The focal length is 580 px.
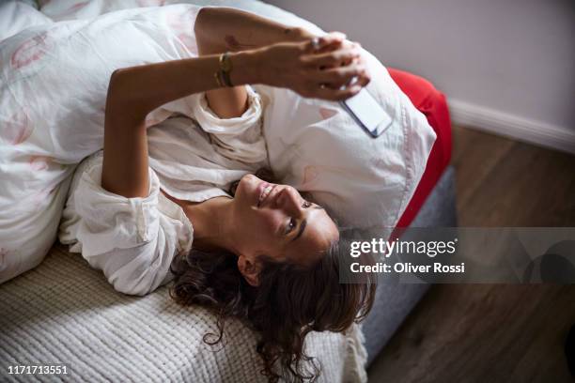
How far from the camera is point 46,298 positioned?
1149mm

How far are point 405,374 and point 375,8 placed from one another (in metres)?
1.33

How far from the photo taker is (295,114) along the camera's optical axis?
4.11 feet

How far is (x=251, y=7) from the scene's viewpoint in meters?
1.42

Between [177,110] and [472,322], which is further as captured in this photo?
[472,322]

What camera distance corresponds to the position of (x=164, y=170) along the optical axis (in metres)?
1.26

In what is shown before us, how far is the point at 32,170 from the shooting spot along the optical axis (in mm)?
1158

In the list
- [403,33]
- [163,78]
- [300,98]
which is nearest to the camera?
[163,78]

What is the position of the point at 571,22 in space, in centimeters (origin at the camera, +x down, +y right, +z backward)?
(-54, 90, -184)

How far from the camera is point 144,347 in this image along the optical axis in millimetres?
1079

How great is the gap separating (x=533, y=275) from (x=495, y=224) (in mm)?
206

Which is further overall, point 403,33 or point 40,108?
point 403,33

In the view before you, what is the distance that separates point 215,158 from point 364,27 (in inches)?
47.1

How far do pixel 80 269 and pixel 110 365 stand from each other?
0.26 metres

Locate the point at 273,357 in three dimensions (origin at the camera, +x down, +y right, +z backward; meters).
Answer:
(0.34, -0.03, -1.19)

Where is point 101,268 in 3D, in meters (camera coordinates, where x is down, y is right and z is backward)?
(0.16, -0.38, -1.19)

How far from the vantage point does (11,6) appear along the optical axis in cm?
145

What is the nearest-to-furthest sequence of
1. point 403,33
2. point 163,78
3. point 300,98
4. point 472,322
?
point 163,78
point 300,98
point 472,322
point 403,33

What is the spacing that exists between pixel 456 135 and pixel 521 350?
88 cm

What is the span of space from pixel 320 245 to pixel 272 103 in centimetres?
34

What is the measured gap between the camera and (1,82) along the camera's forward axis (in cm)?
114

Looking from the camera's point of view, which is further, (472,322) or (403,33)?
(403,33)

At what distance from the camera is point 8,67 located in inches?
45.5
